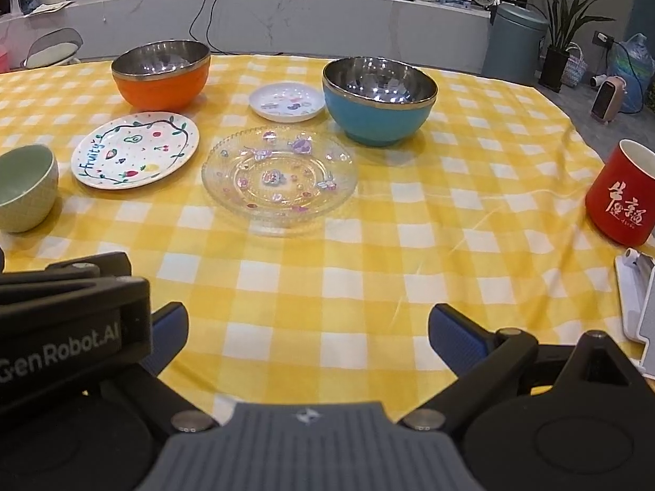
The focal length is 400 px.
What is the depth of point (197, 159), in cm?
39.4
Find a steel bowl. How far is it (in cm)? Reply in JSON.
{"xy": [369, 110], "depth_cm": 38.0}
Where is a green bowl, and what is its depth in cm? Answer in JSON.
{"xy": [8, 191], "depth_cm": 31.3}
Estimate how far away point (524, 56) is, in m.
1.41
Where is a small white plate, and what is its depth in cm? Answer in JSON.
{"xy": [135, 150], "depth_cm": 39.3}
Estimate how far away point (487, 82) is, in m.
0.61
